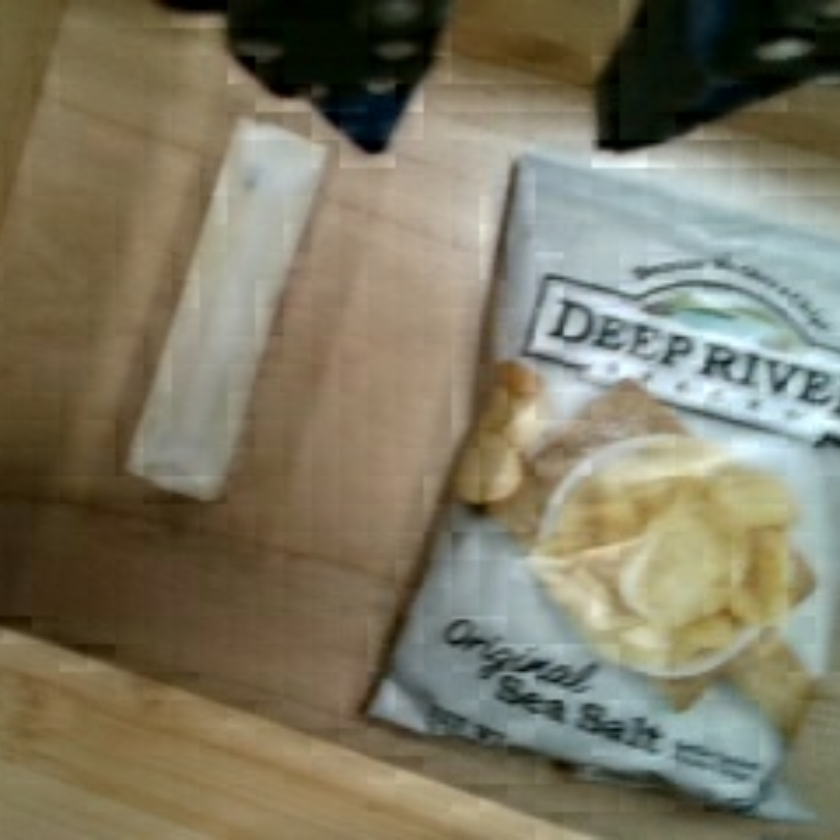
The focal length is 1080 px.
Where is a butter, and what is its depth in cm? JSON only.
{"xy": [225, 306], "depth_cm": 33.5}
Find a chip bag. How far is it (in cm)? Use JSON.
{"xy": [677, 488], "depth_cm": 31.2}
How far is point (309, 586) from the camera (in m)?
0.363
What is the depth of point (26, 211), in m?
0.374
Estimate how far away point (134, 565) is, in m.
0.370
